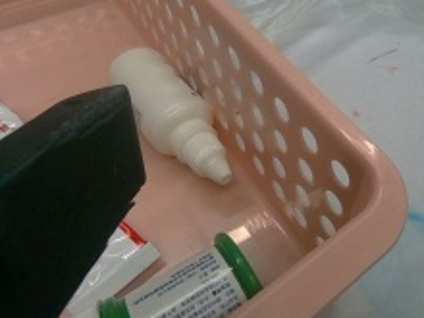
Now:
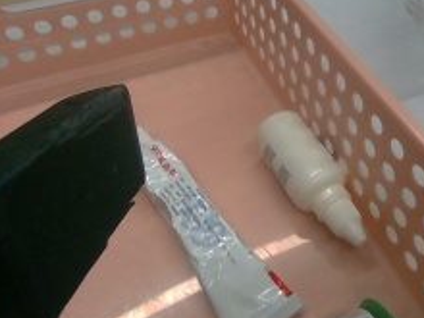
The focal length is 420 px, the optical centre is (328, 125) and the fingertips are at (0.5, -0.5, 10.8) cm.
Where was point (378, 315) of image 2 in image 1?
[224, 249]
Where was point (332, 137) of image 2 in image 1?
[192, 70]
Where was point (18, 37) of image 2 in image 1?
out of view
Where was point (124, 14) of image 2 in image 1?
out of view
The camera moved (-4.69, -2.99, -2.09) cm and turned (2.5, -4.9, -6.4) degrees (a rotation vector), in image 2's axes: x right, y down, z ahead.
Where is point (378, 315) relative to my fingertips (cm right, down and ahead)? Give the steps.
In image 1: (224, 249)
Lens distortion: small
With the camera's turn undone = (224, 249) rotated by (-2.5, 4.9, 6.4) degrees = (246, 256)
Disparity in x = 246 - 378 = -132 px
Pixels from centre = 246 - 328 = -82 px
Depth = (focal length * move right - pixels from centre * move ahead) / disparity = (420 * (-4.69) - (-82) * (-2.09)) / (-132) = (-1969.8 - 171.38) / (-132) = -2141.18 / (-132) = 16.2 cm
Right of the camera = (x - centre x) * depth / focal length = (378 - 328) * 16.2 / 420 = 1.9 cm
Down from the camera = (y - centre y) * depth / focal length = (315 - 125) * 16.2 / 420 = 7.3 cm
Offset = (right, down, depth) - fingertips = (1.9, 7.3, 16.2) - (0.5, -0.5, 10.8) = (1.4, 7.8, 5.4) cm
Would the fingertips close on that exact spot? no
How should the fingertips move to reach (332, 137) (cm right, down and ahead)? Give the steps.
In image 1: (192, 70)
Lens distortion: small
With the camera's turn undone = (192, 70) rotated by (-2.5, 4.9, 6.4) degrees = (237, 77)
Disparity in x = 237 - 332 = -95 px
Pixels from centre = 237 - 328 = -91 px
Depth = (focal length * move right - pixels from centre * move ahead) / disparity = (420 * (-4.69) - (-91) * (-2.09)) / (-95) = (-1969.8 - 190.19) / (-95) = -2159.99 / (-95) = 22.7 cm
Right of the camera = (x - centre x) * depth / focal length = (332 - 328) * 22.7 / 420 = 0.2 cm
Down from the camera = (y - centre y) * depth / focal length = (137 - 125) * 22.7 / 420 = 0.6 cm
Offset = (right, down, depth) - fingertips = (0.2, 0.6, 22.7) - (0.5, -0.5, 10.8) = (-0.3, 1.1, 11.9) cm
Would the fingertips close on that exact spot? no
